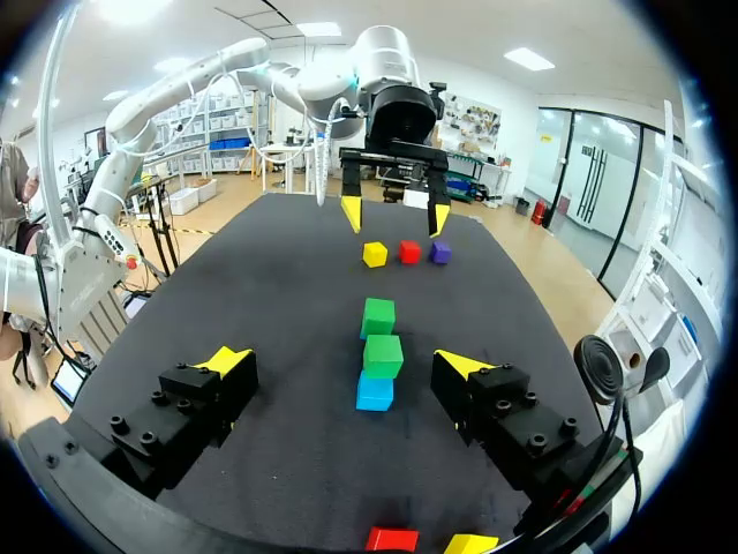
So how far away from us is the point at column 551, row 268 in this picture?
The camera is separated from the point at column 551, row 268 by 84.4 in.
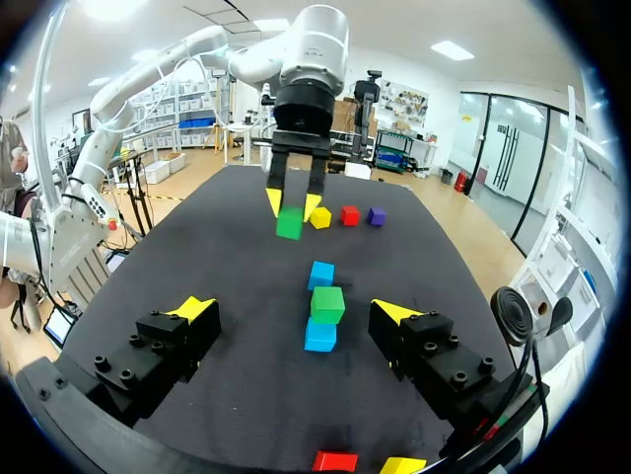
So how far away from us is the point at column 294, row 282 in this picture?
The camera is separated from the point at column 294, row 282 by 11.6 in.
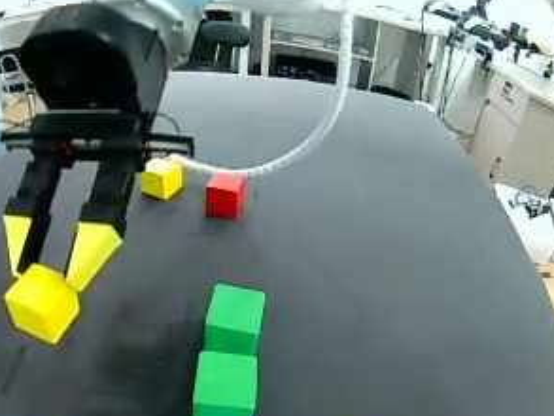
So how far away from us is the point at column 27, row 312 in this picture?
The camera is separated from the point at column 27, row 312 by 7.2 in.
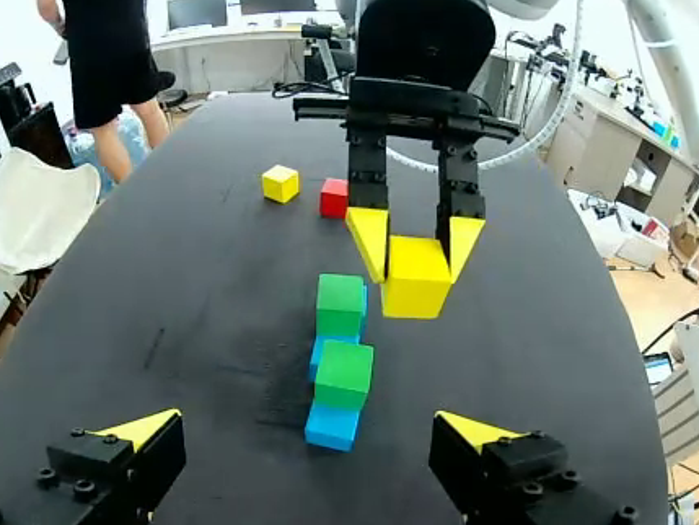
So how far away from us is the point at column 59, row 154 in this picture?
The camera is separated from the point at column 59, row 154 by 48.2 in.
